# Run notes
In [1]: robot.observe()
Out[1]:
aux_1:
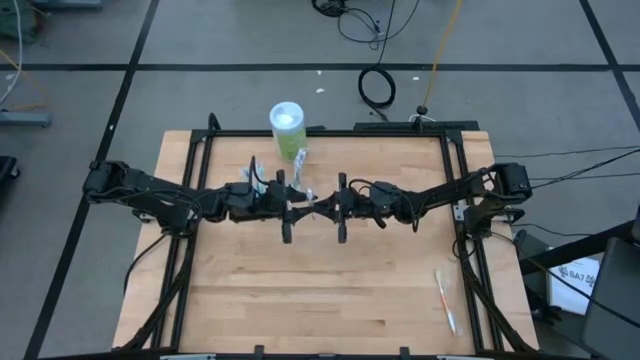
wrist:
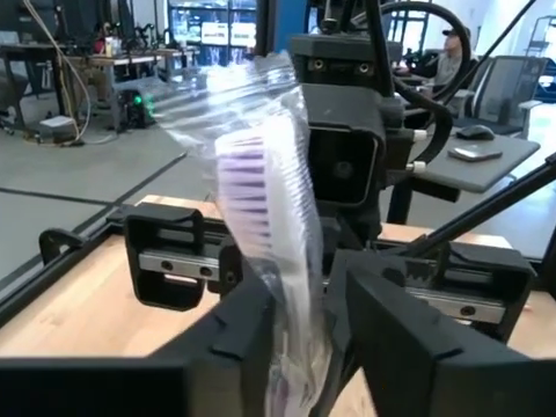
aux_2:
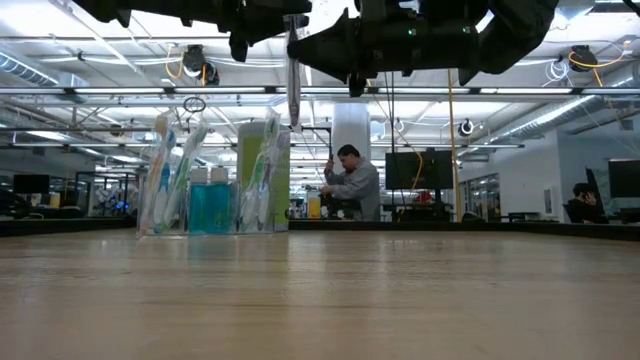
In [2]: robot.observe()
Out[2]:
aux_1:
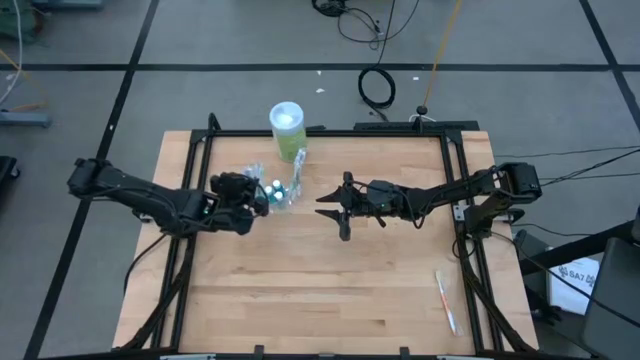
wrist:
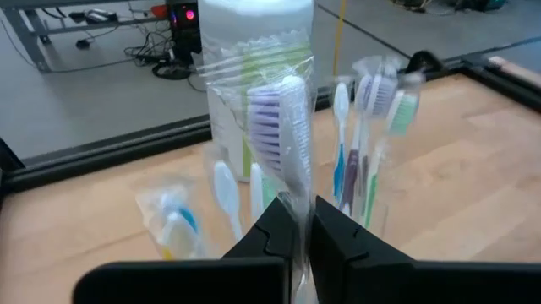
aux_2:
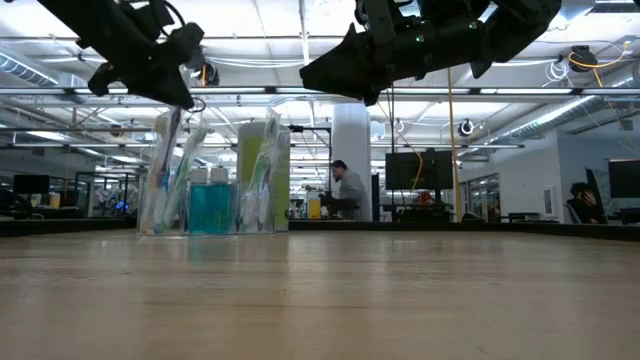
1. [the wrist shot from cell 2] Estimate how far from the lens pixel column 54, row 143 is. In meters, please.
It's roughly 1.6m from the lens.
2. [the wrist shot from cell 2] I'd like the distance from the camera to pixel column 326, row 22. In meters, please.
Its depth is about 3.3m.
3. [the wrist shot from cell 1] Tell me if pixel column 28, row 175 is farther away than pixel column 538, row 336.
Yes.
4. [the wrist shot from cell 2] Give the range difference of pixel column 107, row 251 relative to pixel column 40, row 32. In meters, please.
Just about -1.8m.
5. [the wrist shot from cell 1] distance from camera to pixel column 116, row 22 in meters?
It's roughly 4.8m from the lens.
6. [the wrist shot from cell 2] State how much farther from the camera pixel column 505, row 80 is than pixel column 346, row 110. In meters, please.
Approximately 0.3m.
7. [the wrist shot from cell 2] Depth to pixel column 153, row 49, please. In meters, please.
2.5m.
